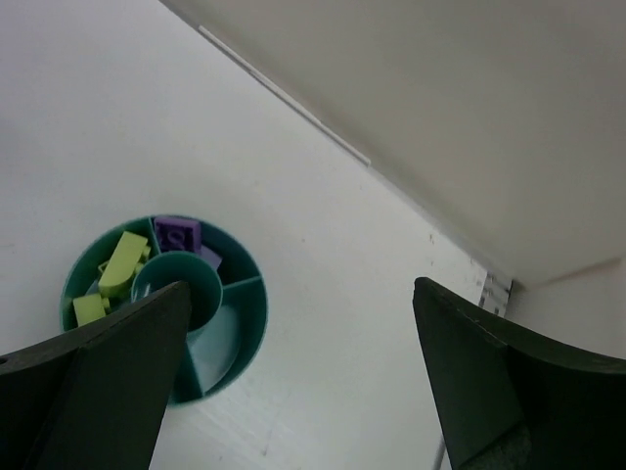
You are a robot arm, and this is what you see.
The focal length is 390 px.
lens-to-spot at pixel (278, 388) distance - 0.392 meters
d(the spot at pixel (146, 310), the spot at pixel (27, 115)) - 0.410 meters
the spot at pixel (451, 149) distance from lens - 0.533 meters
